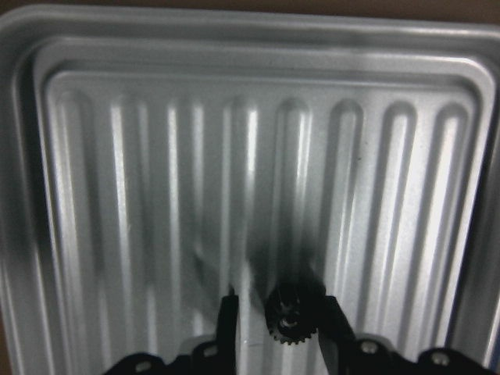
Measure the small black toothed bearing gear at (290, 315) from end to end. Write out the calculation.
Physical size ≈ 2.3 cm
Opposite edges: (287, 284), (293, 342)
Size in pixels = sqrt((293 - 287)^2 + (342 - 284)^2) = 58 px
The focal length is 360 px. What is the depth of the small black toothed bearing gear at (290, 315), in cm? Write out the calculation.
Distance = focal length * physical size / size in pixels = 360 * 2.3 / 58 = 14.3 cm
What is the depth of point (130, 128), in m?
0.136
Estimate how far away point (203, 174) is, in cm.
14.2
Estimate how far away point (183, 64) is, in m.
0.131
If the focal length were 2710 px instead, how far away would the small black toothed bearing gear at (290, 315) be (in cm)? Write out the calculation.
Distance = focal length * physical size / size in pixels = 2710 * 2.3 / 58 = 107.5 cm
